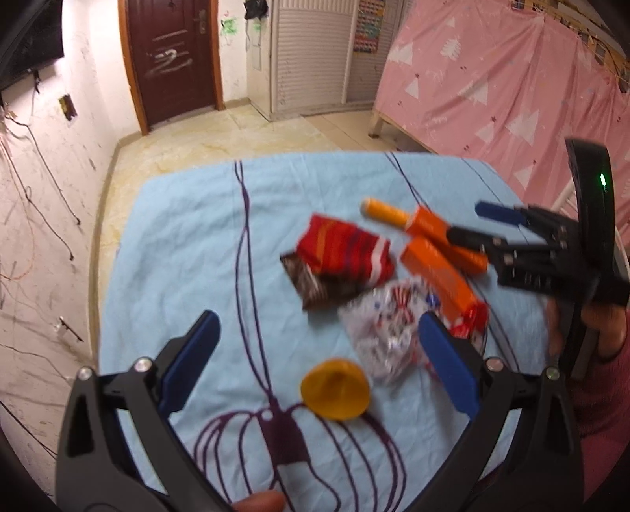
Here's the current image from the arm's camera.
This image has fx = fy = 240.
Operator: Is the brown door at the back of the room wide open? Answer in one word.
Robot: No
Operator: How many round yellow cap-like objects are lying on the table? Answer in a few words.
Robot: Just one
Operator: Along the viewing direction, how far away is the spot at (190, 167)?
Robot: approximately 1.47 m
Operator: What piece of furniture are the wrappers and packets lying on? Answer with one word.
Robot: Table
